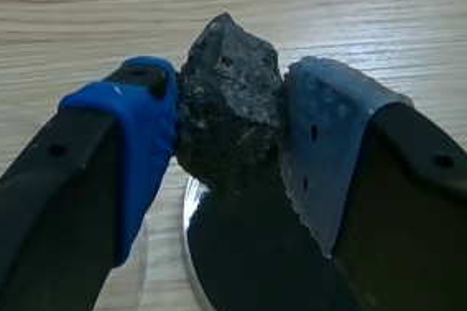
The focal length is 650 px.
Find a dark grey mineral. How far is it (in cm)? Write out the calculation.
Pixel: (234, 102)
Edges: (229, 190), (235, 24)
Size in the image = √((235 − 229)² + (190 − 24)²) = 166 px
Physical size ≈ 3.6 cm
Distance from the camera = focal length × physical size ÷ size in the image = 650 × 3.6 ÷ 166 = 14.1 cm
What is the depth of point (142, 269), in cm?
19.2
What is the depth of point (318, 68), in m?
0.126
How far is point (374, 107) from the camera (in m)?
0.108
